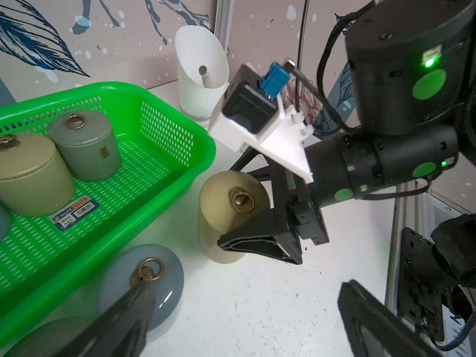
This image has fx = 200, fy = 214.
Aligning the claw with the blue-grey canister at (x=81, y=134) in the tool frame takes 24.3 centimeters left and 0.4 centimeters up.
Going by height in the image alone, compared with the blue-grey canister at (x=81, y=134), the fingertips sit lower.
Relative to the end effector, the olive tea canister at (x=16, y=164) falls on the left.
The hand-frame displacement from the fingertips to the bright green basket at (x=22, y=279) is 27.8 centimeters left, 13.2 centimeters down and 10.3 centimeters forward.
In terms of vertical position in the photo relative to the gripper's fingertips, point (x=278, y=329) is further down.
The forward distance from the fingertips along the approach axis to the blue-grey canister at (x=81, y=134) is 22.5 centimeters.
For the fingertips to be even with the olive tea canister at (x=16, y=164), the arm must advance 15.8 centimeters.
